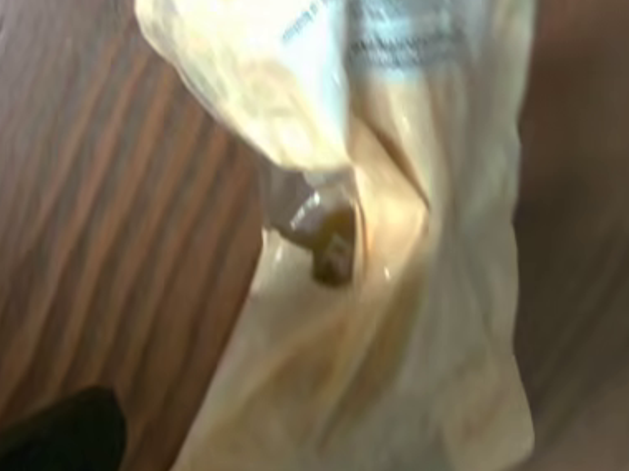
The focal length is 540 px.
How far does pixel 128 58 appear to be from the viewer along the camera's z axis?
0.160 metres

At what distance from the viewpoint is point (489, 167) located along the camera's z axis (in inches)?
7.45

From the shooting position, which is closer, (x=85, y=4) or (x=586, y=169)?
(x=85, y=4)

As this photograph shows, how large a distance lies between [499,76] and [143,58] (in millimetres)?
114

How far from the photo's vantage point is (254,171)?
0.585 ft

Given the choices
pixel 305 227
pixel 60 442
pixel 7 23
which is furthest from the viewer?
pixel 305 227

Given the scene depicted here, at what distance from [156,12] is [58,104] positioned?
39mm

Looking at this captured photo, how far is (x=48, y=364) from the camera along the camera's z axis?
7.39 inches

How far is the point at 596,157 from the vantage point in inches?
8.02

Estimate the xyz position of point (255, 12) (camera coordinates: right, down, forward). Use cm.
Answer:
(-1.6, -6.1, 14.9)

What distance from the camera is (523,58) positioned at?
18.2 centimetres

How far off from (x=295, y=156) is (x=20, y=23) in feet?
0.264

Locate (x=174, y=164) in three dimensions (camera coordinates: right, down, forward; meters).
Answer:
(-0.043, -0.022, 0.173)

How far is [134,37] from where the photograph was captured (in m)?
0.158

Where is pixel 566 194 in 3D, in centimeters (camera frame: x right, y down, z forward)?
(10.2, -1.7, 20.7)

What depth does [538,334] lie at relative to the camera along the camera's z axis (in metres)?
0.231

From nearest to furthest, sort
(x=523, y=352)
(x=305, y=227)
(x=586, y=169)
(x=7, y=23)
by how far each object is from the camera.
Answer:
(x=7, y=23) < (x=305, y=227) < (x=586, y=169) < (x=523, y=352)

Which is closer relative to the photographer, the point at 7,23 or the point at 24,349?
the point at 7,23

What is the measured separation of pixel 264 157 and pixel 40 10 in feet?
0.234

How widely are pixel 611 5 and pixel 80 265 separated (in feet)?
0.667

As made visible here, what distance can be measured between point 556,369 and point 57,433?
22.1 centimetres

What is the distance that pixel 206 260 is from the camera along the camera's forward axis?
18.6 centimetres

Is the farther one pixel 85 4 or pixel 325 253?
pixel 325 253
